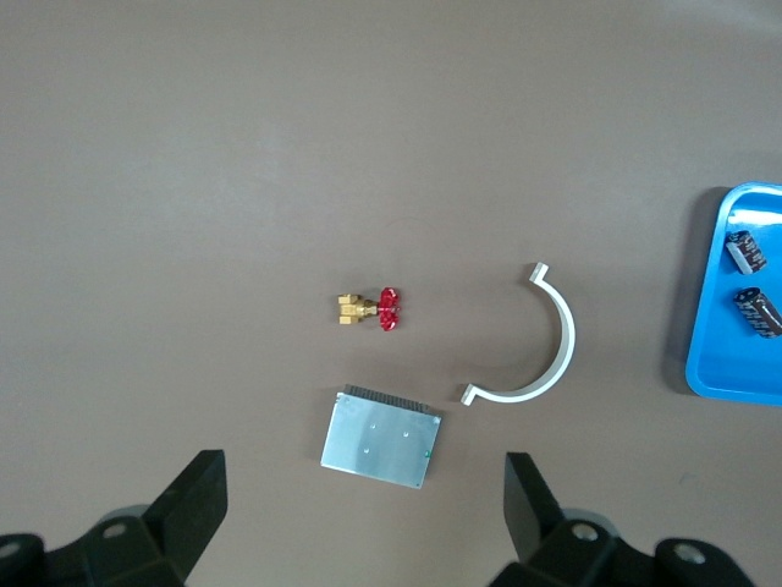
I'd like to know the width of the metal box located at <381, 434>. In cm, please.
About 12.8 cm.

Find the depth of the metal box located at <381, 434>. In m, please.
About 0.581 m.

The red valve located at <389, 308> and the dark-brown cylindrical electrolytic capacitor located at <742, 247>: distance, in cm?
About 42.5 cm.

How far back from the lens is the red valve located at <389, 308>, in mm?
About 553 mm.

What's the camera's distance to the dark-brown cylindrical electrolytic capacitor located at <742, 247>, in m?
About 0.556 m.

